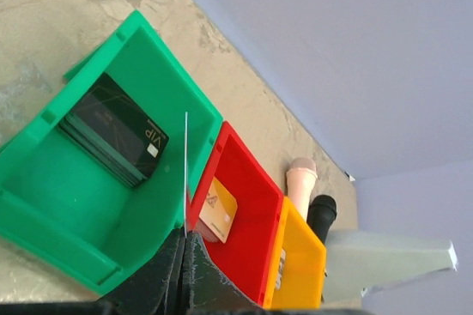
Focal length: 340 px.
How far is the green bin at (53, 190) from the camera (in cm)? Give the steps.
Real size ≈ 18.2 cm
Opposite edges: (32, 252), (189, 75)
Apparent size = √((189 − 32)² + (252 − 75)²) = 237 px
Depth = focal length × real size / apparent size = 340 × 18.2 / 237 = 26.1 cm
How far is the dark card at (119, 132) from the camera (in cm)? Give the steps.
Real size ≈ 5.9 cm
Opposite edges: (97, 158), (140, 109)
Apparent size = √((140 − 97)² + (158 − 109)²) = 65 px
Depth = focal length × real size / apparent size = 340 × 5.9 / 65 = 30.9 cm
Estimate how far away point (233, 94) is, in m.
0.49
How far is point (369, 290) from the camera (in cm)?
52.7
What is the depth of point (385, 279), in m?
0.51
